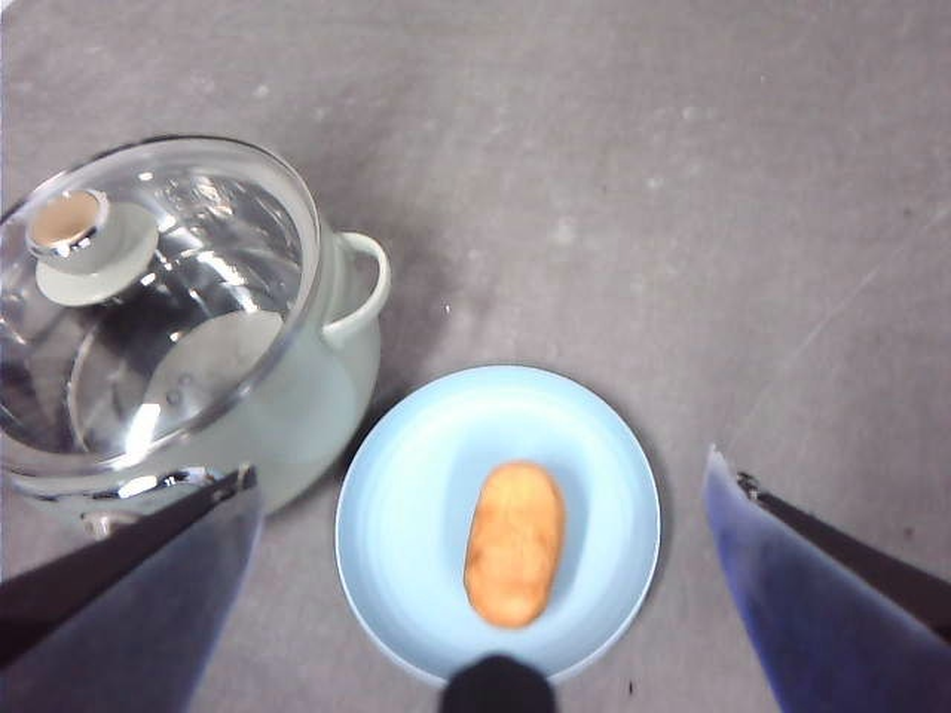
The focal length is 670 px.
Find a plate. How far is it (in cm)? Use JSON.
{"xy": [401, 505], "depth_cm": 44.1}
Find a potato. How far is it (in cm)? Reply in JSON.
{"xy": [514, 541], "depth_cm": 36.8}
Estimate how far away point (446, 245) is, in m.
0.554
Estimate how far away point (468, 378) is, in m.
0.462
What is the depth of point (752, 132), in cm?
56.5
